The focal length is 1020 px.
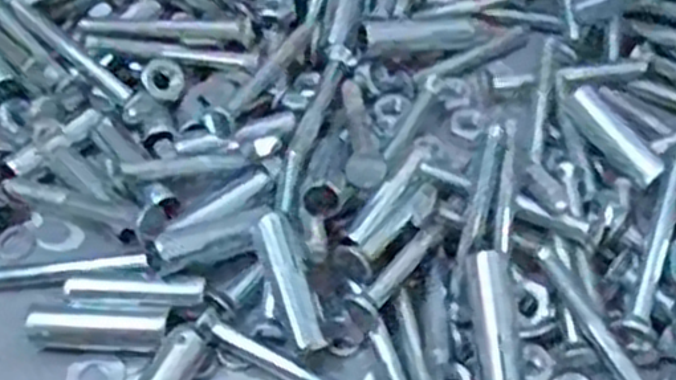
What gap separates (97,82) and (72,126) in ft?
0.053

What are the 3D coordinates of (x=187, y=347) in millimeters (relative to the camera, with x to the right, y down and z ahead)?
(-40, 42, 273)

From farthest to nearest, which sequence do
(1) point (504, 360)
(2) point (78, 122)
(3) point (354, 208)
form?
(2) point (78, 122) > (3) point (354, 208) > (1) point (504, 360)

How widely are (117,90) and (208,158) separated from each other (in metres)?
0.041

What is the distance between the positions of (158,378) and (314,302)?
47 mm

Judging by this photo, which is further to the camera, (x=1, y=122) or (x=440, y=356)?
(x=1, y=122)

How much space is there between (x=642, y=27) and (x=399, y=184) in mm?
109

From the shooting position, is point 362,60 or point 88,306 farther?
point 362,60

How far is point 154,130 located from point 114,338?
0.248 feet

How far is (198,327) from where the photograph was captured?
10.89 inches

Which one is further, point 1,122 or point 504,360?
point 1,122

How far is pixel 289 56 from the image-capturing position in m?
0.342

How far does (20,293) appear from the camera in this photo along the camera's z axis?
0.293 m

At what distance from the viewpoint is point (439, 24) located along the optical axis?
35.1 cm

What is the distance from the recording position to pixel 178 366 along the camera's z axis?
0.272 m

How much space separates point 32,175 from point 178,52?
6.1 cm

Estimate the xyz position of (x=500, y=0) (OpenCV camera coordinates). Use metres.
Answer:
(0.056, -0.066, 0.359)

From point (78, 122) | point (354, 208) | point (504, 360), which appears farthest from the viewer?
point (78, 122)

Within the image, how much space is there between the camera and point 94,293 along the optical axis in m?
0.289

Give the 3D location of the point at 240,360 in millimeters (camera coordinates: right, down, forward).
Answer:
(-27, 47, 278)

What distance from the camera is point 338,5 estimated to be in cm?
35.3

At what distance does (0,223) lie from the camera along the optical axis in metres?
0.308

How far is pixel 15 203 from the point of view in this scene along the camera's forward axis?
312 mm
